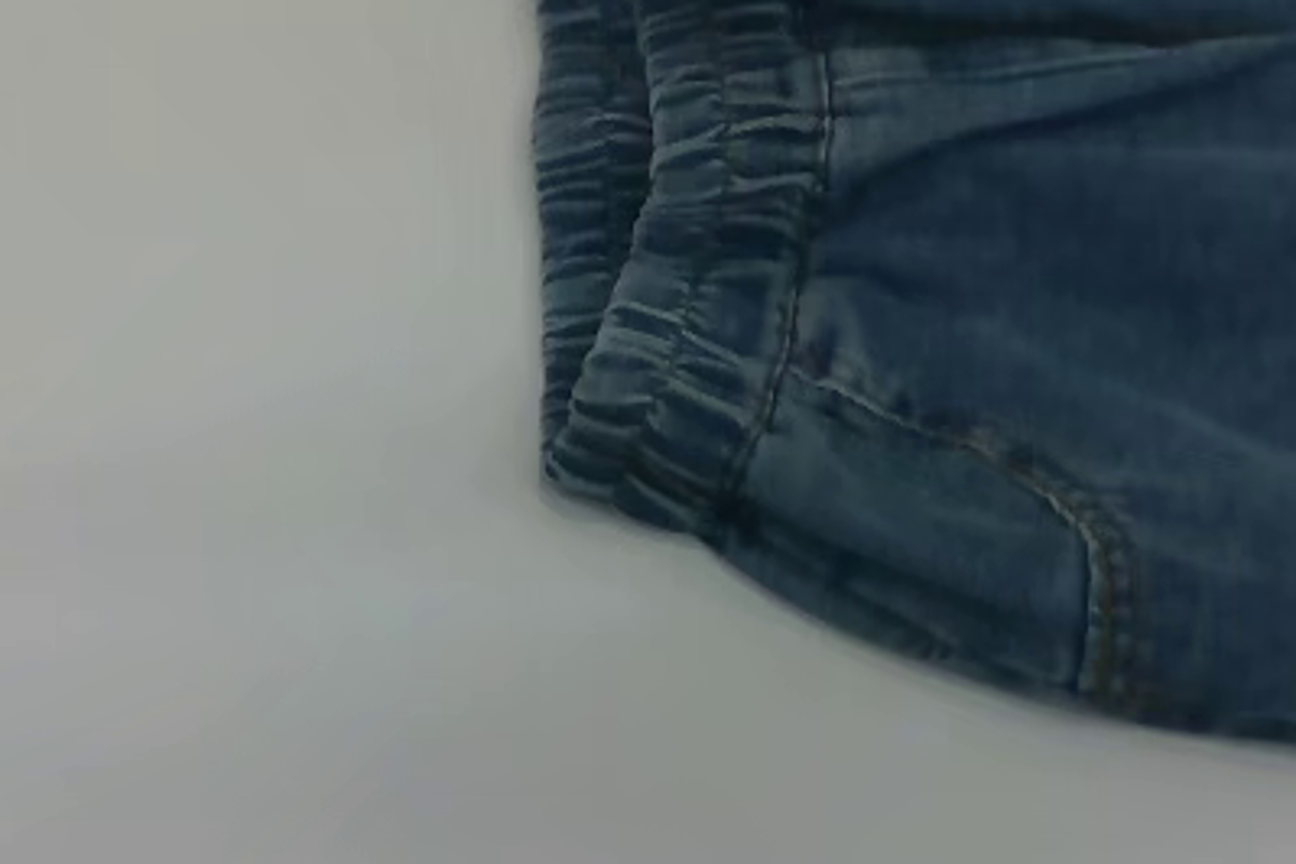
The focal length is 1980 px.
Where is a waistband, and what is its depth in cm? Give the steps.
Pixel: (677, 138)
Endpoints: (540, 180), (820, 180)
Size in the image = 820 - 540 = 280 px
True size ≈ 7.0 cm
Distance = focal length · true size / size in the image = 1980 · 7.0 / 280 = 49.5 cm
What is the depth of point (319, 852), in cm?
41.7
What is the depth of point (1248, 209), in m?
0.480
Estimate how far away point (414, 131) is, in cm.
51.6
